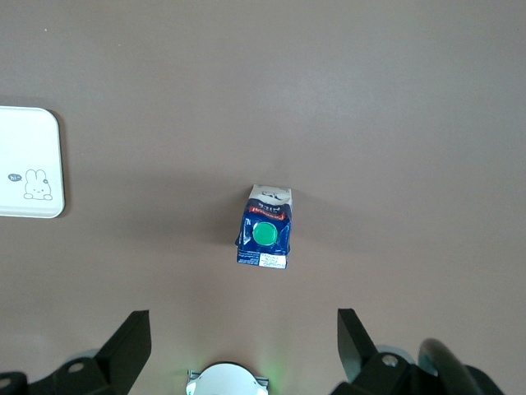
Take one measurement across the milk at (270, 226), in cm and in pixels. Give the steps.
Actual size ≈ 7.2 cm
Opposite edges: (240, 223), (290, 229)
Apparent size = sqrt((290 - 240)^2 + (229 - 223)^2) = 50 px
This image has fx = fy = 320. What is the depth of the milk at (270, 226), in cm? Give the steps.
Depth = focal length * actual size / apparent size = 320 * 7.2 / 50 = 46.1 cm
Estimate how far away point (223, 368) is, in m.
0.71
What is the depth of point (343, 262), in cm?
66.5
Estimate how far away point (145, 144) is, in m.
0.62
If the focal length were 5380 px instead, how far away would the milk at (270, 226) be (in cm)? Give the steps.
Depth = focal length * actual size / apparent size = 5380 * 7.2 / 50 = 774.7 cm
